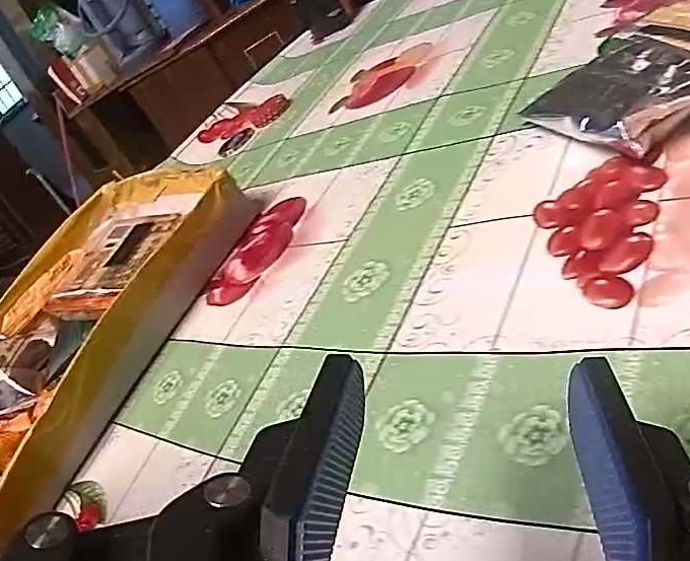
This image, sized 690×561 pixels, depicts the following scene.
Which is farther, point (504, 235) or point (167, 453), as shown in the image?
point (167, 453)

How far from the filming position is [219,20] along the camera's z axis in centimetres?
153.5

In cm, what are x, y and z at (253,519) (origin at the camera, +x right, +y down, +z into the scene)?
(-1.3, 3.2, 8.0)

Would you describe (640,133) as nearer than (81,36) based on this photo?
Yes

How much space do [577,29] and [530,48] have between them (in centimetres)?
3.3

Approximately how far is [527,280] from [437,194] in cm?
9.0

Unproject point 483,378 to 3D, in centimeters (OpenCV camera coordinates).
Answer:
(4.4, 3.3, 20.0)

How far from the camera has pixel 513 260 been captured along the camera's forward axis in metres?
0.232

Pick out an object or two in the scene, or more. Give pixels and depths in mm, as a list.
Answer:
- silver snack packet (630,106): 214 mm

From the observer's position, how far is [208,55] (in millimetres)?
1533

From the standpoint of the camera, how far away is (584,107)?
236 millimetres

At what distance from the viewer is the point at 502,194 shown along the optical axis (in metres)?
0.266

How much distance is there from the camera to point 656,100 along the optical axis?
208mm

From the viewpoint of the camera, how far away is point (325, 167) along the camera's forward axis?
393 millimetres

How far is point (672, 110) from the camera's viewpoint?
0.669ft

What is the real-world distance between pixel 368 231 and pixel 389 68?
216 mm

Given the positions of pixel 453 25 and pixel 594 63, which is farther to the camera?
pixel 453 25

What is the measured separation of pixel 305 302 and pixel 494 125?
13.4 cm
